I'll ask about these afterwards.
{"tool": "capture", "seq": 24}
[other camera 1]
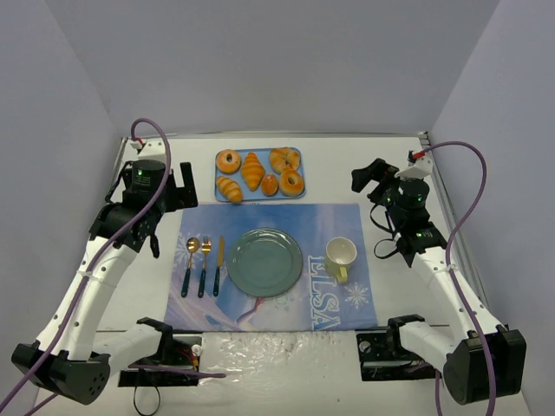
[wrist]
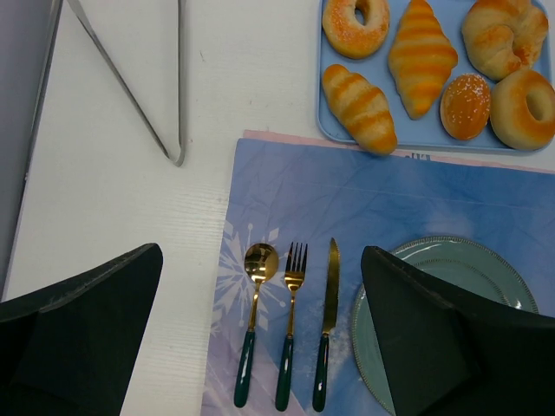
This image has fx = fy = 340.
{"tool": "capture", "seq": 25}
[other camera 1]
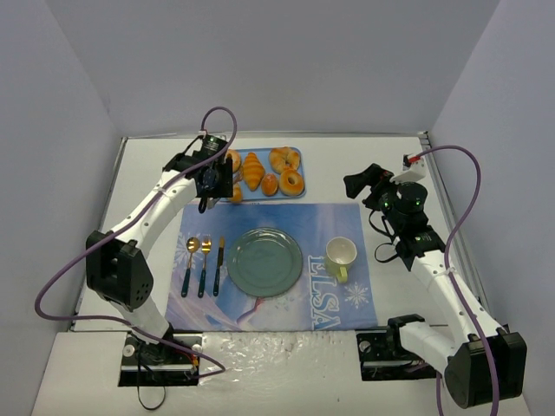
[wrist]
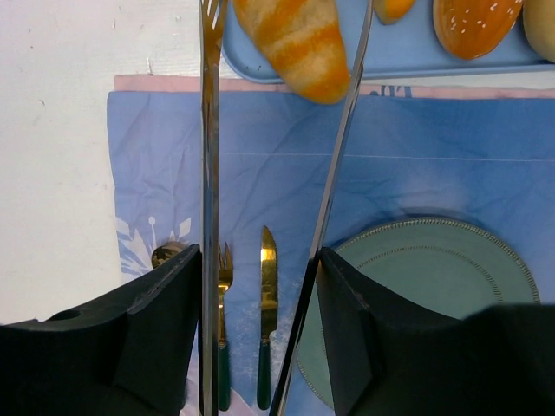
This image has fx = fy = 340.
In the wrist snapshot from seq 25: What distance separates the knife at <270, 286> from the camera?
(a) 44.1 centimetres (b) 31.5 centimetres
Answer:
(b)
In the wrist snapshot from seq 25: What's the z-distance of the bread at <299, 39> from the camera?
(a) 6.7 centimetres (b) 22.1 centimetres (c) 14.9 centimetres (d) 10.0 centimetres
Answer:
(b)
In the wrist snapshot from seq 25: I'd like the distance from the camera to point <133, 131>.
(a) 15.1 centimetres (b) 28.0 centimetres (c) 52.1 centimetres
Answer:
(b)
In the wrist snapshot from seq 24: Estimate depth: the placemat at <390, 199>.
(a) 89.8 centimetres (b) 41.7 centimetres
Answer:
(b)
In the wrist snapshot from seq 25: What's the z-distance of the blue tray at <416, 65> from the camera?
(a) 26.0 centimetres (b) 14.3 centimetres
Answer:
(a)
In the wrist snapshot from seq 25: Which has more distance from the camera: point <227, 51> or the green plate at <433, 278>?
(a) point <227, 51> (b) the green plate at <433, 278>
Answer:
(b)
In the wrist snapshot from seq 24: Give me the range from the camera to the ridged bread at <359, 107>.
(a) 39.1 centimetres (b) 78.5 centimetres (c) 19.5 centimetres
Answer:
(a)
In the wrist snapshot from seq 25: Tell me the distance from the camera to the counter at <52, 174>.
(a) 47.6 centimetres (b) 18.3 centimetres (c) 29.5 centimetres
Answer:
(c)
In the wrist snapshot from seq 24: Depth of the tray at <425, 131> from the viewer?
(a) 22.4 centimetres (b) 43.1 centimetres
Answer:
(b)
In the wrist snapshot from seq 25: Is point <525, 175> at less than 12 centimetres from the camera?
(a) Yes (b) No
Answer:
(b)
